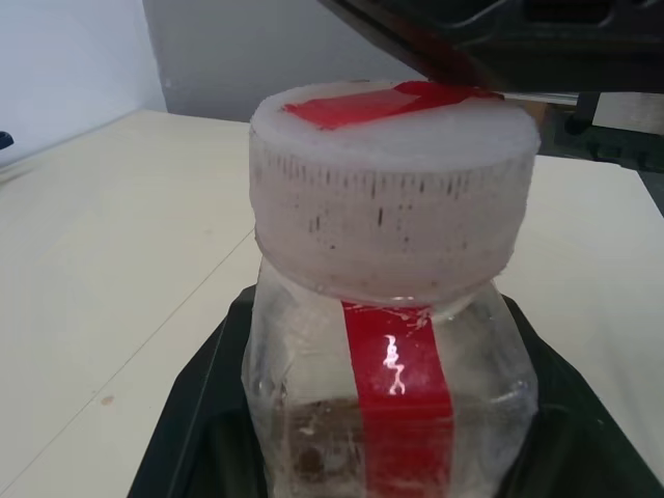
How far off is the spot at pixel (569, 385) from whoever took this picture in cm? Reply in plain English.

Somewhere near 6.4 cm.

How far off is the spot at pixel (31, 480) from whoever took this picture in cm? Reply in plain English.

Somewhere near 21.6 cm.

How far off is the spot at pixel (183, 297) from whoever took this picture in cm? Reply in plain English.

Somewhere near 33.9 cm.

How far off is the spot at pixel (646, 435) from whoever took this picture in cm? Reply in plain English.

Somewhere near 24.4 cm.

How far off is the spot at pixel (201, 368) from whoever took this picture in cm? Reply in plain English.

Somewhere near 6.7 cm.

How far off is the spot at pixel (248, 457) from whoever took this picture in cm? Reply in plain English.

Somewhere near 6.2 cm.

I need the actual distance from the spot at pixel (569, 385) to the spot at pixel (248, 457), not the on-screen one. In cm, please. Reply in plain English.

It's about 5.1 cm.

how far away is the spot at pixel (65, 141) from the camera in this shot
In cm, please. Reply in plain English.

That's 63.2 cm.

